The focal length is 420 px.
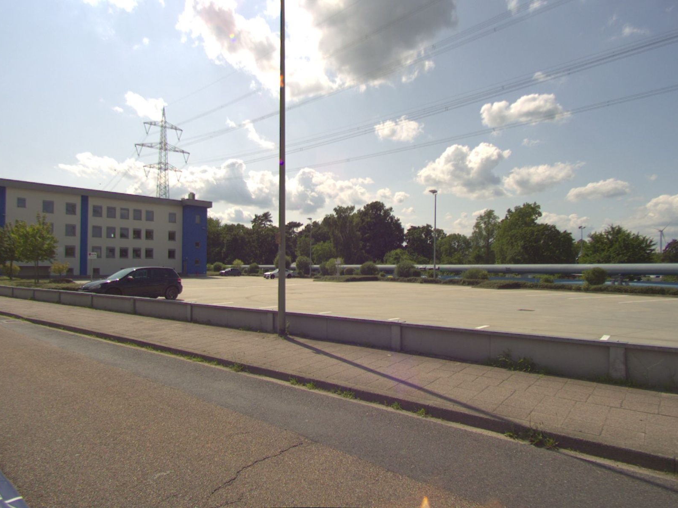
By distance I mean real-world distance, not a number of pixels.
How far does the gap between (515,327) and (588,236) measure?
191ft

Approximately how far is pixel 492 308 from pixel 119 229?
6215cm

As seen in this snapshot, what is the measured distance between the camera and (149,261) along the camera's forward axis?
6755 cm

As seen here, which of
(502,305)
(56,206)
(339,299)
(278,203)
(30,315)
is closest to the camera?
(278,203)

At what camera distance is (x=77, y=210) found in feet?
196

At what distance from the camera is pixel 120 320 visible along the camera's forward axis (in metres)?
11.1

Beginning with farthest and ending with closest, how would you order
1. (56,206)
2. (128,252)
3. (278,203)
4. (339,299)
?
(128,252), (56,206), (339,299), (278,203)

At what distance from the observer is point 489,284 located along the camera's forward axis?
31543mm

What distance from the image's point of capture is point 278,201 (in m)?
8.28

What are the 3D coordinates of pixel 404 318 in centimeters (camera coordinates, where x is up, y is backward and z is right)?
(-187, -1267, 192)

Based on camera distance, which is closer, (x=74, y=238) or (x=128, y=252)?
(x=74, y=238)

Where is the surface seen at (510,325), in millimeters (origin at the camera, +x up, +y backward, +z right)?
(-1816, -11294, 4442)

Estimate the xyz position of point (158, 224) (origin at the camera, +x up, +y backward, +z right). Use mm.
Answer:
(4820, -68828, -30177)

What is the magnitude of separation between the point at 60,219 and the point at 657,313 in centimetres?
6671

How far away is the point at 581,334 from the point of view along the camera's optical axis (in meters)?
9.55

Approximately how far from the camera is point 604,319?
13573 millimetres

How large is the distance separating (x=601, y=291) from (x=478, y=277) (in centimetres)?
1113

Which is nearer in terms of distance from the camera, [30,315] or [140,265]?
[30,315]

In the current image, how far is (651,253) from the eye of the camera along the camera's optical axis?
191 feet

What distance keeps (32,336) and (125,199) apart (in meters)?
62.1

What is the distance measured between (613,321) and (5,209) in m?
66.4

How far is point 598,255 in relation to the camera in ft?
189
